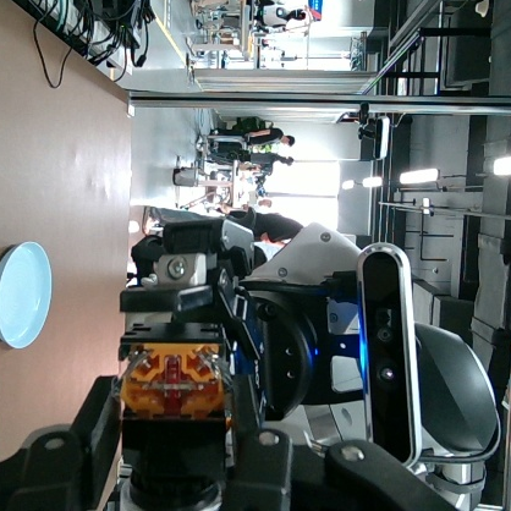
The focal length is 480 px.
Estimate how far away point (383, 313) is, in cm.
24.0
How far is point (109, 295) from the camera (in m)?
1.394
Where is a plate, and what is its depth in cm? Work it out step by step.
Location: (20, 300)
Edge pixels: (12, 344), (29, 242)
Apparent span = sqrt((29 - 12)^2 + (344 - 242)^2) = 103 px
Actual span: about 18.5 cm
Distance = focal length * actual span / apparent span = 480 * 18.5 / 103 = 86.2 cm
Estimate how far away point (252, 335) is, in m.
0.236
